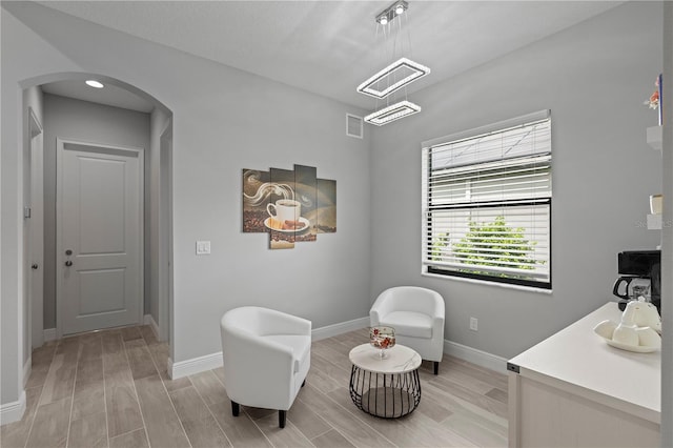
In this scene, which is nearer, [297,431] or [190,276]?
[297,431]

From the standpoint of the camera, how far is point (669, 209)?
21.9 inches

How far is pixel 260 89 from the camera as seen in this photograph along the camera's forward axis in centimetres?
348

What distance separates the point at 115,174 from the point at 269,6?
3.20 m

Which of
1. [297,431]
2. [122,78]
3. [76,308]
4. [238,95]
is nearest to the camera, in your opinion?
[297,431]

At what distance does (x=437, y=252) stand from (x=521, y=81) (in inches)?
71.9

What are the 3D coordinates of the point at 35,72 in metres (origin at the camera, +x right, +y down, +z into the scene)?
(-2.17, -1.09, 2.35)

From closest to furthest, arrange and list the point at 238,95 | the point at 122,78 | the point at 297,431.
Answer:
the point at 297,431, the point at 122,78, the point at 238,95

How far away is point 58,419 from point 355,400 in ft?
6.90

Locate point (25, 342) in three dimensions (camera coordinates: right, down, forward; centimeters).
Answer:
(-278, 106, 292)

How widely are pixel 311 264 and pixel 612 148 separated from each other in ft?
9.64

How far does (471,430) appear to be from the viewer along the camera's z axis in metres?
2.17

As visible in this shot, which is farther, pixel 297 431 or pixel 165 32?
pixel 165 32

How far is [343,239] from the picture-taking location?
164 inches

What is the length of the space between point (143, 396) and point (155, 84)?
260cm

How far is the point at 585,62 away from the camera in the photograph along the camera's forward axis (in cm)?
252

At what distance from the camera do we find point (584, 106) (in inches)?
99.3

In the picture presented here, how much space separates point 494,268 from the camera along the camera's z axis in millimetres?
3115

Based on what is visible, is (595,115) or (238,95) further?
(238,95)

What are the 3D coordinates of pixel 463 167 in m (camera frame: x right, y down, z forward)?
(1.33, -0.59, 3.44)

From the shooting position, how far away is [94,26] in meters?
2.57

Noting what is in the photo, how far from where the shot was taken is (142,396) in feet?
8.53

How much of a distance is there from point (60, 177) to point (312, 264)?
3.19m
